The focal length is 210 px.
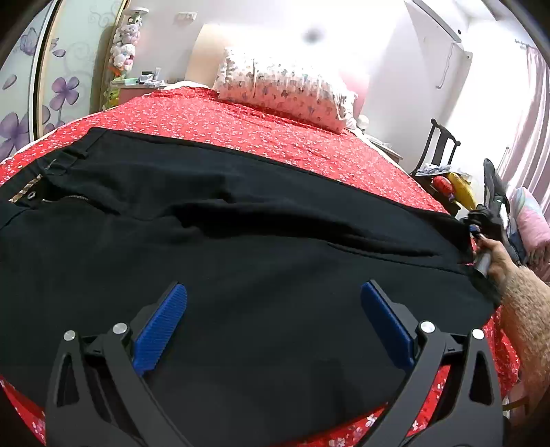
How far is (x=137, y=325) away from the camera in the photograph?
66 mm

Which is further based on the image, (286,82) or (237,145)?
(286,82)

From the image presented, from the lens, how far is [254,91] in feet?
2.919

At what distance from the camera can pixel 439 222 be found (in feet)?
1.399

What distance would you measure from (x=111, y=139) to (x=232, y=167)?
0.785 feet

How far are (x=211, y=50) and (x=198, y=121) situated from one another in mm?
1239

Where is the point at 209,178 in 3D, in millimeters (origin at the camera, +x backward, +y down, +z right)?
(-234, -54, -76)

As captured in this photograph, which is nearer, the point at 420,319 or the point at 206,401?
the point at 206,401

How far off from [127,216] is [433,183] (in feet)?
6.004

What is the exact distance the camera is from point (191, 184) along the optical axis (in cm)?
22.2

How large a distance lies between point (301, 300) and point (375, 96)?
82.97 inches

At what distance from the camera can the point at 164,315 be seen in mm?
83

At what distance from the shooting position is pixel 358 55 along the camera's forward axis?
52.34 inches

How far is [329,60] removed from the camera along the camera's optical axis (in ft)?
4.373

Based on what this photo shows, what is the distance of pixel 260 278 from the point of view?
6.64 inches

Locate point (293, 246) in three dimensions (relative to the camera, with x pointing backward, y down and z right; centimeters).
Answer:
(-21.7, 2.2, 1.9)

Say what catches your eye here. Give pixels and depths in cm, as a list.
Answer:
- bed (240, 127): 61.3 cm

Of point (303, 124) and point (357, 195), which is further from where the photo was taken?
point (303, 124)
